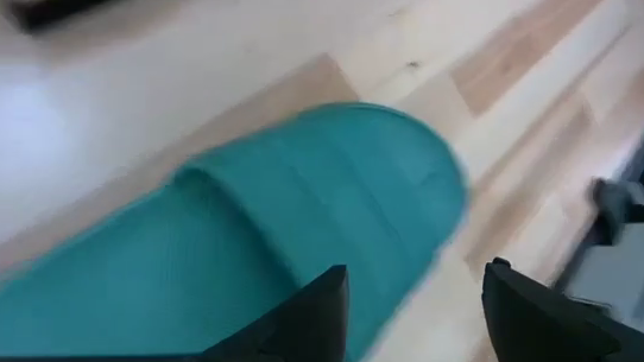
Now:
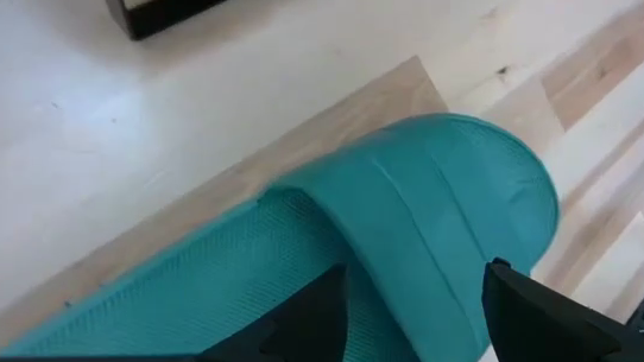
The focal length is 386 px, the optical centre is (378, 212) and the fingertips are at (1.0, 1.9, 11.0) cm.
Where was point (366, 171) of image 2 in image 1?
[271, 153]
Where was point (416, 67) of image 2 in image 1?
[327, 62]
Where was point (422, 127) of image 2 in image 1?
[331, 115]
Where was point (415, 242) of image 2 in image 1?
[322, 221]
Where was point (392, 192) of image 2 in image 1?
[294, 171]
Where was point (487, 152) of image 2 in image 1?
[395, 137]
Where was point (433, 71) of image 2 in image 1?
[344, 65]
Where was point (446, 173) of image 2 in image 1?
[352, 157]
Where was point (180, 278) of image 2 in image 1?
[90, 266]
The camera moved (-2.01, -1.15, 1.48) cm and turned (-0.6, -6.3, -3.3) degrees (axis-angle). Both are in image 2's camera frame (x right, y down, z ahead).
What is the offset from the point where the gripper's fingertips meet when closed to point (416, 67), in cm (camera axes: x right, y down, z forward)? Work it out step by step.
Same point in image 1: (327, 62)
Lens distortion: small
Without the rotation = (327, 62) rotated by (0.6, 6.3, 3.3) degrees = (378, 57)
Parallax in x = 378 - 416 = -38 px
Pixels from centre = 378 - 378 = 0 px
Depth = (focal length * move right - pixels from centre * move ahead) / parallax = (386 * (-2.01) - 0 * 1.48) / (-38) = (-775.86 - 0) / (-38) = -775.86 / (-38) = 20.4 cm
Right of the camera = (x - centre x) * depth / focal length = (416 - 378) * 20.4 / 386 = 2.0 cm
Down from the camera = (y - centre y) * depth / focal length = (67 - 212) * 20.4 / 386 = -7.7 cm
Offset = (right, down, depth) - fingertips = (2.0, -7.7, 20.4) - (1.0, 1.9, 11.0) = (1.0, -9.6, 9.4) cm
Between the fingers? no
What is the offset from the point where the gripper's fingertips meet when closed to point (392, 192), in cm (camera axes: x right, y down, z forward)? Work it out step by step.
Same point in image 1: (294, 171)
Lens distortion: small
Without the rotation = (294, 171) rotated by (0.6, 6.3, 3.3) degrees = (340, 164)
Parallax in x = 340 - 392 = -52 px
Pixels from centre = 340 - 378 = -38 px
Depth = (focal length * move right - pixels from centre * move ahead) / parallax = (386 * (-2.01) - (-38) * 1.48) / (-52) = (-775.86 - (-56.24)) / (-52) = -719.62 / (-52) = 13.8 cm
Right of the camera = (x - centre x) * depth / focal length = (392 - 378) * 13.8 / 386 = 0.5 cm
Down from the camera = (y - centre y) * depth / focal length = (192 - 212) * 13.8 / 386 = -0.7 cm
Offset = (right, down, depth) - fingertips = (0.5, -0.7, 13.8) - (1.0, 1.9, 11.0) = (-0.5, -2.6, 2.8) cm
Between the fingers? no
